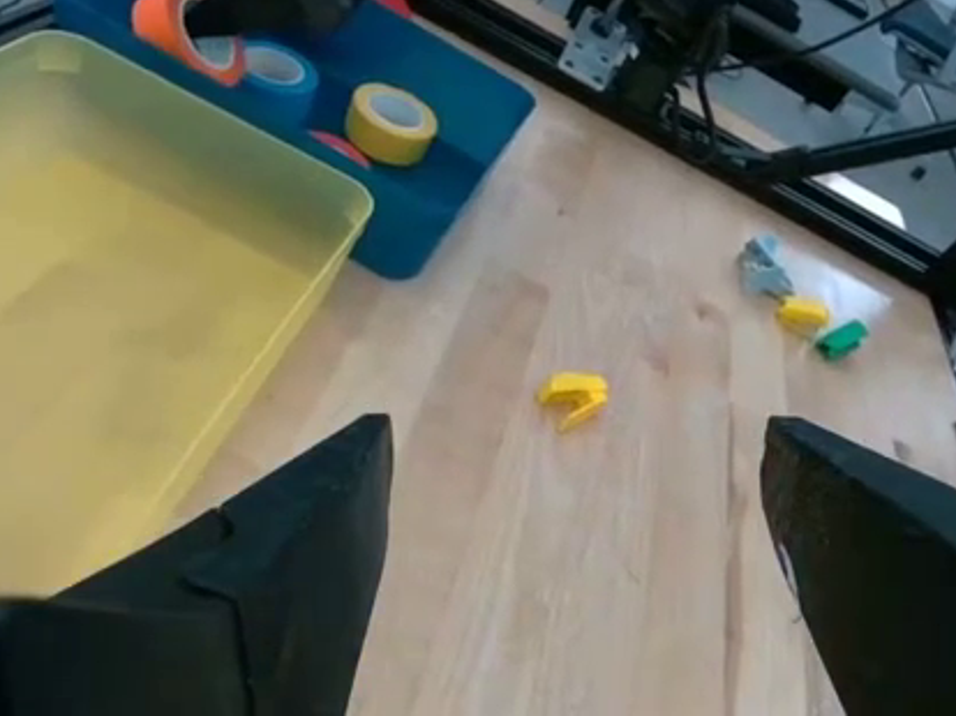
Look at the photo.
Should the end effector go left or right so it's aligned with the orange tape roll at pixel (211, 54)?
left
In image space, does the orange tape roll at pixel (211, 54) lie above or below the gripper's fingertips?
Above
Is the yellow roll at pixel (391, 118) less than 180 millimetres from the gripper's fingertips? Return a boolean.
False
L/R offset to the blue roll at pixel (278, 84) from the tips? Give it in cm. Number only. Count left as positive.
+15.7
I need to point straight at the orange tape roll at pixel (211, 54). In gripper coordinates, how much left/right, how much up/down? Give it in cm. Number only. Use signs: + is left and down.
(+18.2, -4.6)
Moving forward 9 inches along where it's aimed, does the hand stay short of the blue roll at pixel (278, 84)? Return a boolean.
True
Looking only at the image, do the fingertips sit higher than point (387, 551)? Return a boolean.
True
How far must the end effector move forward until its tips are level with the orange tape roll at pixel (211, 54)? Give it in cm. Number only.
36.3
